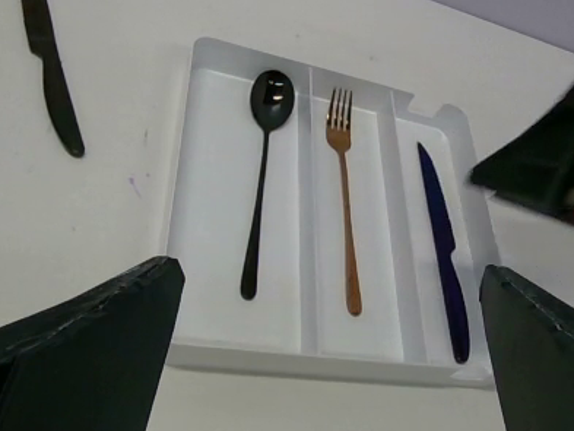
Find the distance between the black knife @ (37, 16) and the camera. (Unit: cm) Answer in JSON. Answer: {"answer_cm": 44.8}
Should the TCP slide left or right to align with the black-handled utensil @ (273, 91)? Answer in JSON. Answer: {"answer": "left"}
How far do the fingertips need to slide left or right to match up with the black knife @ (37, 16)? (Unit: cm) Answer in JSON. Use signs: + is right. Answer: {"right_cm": -24.4}
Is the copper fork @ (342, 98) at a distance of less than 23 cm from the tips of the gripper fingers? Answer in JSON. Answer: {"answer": false}
